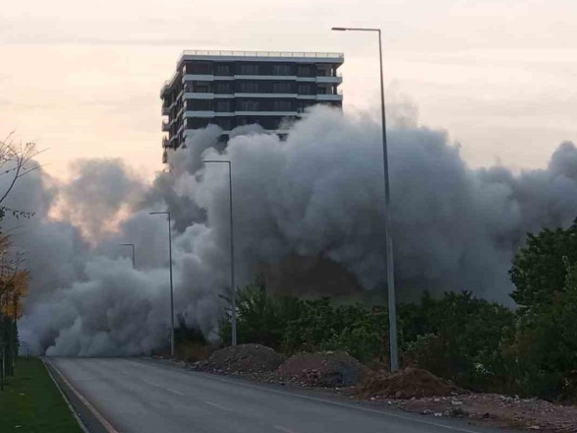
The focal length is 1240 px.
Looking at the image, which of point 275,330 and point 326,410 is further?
point 275,330

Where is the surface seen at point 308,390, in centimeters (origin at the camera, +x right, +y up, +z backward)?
(66, -578, -4126)

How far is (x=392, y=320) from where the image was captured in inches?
1422

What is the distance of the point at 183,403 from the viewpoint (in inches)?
1376

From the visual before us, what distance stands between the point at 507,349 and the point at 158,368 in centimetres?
3168

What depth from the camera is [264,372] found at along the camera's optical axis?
54614mm

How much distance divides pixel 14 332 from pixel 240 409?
40820mm

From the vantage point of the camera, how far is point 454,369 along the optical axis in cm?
4383

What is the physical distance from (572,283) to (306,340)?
31.2 m

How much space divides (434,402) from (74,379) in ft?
87.9

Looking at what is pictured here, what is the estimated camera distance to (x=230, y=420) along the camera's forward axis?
27901mm

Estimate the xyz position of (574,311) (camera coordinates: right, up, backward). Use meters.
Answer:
(8.68, -2.88, -37.31)

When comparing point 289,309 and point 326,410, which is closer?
point 326,410

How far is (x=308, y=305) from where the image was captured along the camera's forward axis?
78449mm

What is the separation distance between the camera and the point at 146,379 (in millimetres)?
53121

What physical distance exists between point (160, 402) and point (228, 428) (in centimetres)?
1033

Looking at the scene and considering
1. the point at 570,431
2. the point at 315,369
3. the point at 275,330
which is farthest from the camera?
the point at 275,330

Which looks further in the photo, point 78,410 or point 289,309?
point 289,309

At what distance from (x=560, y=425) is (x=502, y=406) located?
220 inches

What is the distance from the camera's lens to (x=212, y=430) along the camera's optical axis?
25346mm

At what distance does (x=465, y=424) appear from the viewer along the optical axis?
24879mm

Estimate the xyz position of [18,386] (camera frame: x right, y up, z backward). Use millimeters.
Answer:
(-10454, -6564, -48417)

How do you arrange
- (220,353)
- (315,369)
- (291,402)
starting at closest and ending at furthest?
(291,402) < (315,369) < (220,353)
